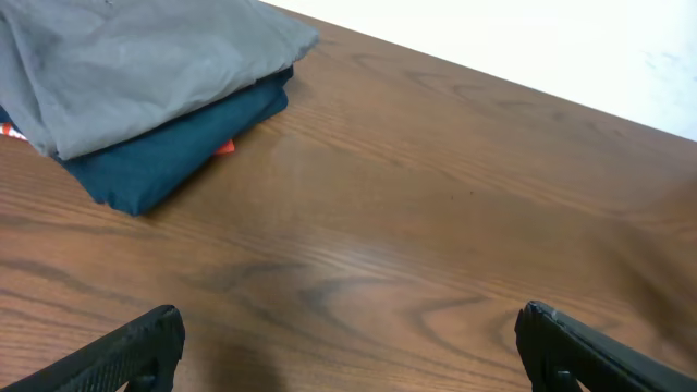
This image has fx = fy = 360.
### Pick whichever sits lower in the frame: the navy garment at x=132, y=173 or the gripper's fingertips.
The gripper's fingertips are lower in the frame.

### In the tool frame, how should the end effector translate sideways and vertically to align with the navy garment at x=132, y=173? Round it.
You'd move 19 centimeters to the left and 4 centimeters down.

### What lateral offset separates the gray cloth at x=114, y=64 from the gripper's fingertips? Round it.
About 21 centimeters to the left.

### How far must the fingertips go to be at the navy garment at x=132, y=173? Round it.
Close to 29 centimeters.

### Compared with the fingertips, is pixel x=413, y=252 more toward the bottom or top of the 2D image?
Pixel x=413, y=252 is nearer the top of the 2D image than the fingertips.

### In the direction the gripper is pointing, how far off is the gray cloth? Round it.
Roughly 26 centimeters ahead of the tips.

